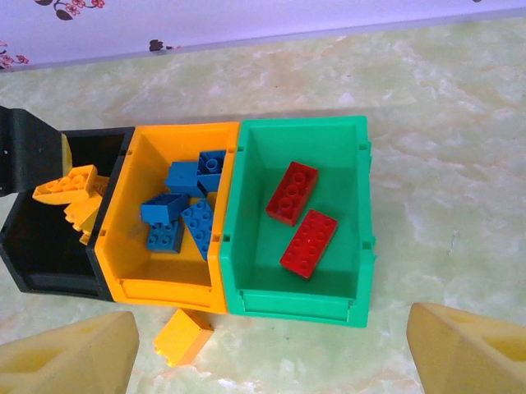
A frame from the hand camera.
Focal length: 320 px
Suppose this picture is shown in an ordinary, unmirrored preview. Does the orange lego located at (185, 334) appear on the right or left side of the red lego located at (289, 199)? Left.
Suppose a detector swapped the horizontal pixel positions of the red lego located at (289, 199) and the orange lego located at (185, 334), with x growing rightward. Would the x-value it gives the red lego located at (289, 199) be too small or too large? Too small.
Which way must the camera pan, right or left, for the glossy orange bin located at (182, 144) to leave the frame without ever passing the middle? Right.
